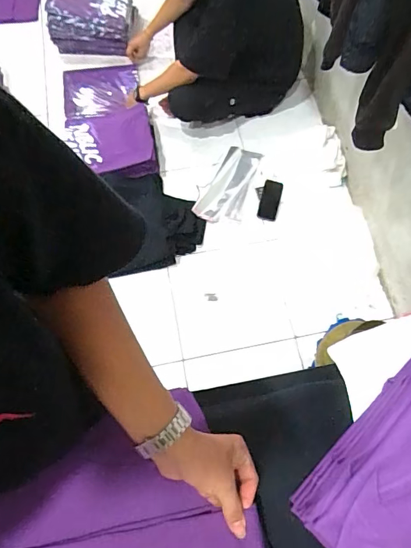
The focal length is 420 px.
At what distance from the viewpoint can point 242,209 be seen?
164.1 centimetres

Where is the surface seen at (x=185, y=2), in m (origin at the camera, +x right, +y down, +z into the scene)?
(-0.067, -1.036, 1.688)

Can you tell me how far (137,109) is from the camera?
1.75m

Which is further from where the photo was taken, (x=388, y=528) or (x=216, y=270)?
(x=216, y=270)

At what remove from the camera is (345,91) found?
1.56 meters

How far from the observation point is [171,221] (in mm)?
1593

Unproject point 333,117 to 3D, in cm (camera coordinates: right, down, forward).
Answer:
(51.3, -61.9, 168.1)

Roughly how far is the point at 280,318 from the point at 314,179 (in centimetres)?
58.5

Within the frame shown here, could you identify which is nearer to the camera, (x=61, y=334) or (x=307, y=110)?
(x=61, y=334)

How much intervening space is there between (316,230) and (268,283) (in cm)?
28.8

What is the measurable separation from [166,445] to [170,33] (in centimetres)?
176.2

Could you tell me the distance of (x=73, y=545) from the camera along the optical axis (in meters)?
0.51

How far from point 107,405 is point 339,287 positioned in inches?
48.41

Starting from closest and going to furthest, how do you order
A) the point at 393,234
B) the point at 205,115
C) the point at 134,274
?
the point at 393,234 → the point at 134,274 → the point at 205,115

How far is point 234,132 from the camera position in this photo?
173.3 cm

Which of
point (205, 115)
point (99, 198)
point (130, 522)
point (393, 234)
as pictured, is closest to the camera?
point (99, 198)

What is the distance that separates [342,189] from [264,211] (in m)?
0.32

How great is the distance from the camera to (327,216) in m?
1.61

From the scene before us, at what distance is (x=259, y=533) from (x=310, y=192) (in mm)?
1361

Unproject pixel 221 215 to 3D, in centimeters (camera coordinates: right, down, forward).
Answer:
(6.6, -21.9, 162.5)

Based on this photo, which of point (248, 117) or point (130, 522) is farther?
point (248, 117)

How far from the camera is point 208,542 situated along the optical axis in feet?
1.64

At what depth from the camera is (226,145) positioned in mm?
1746
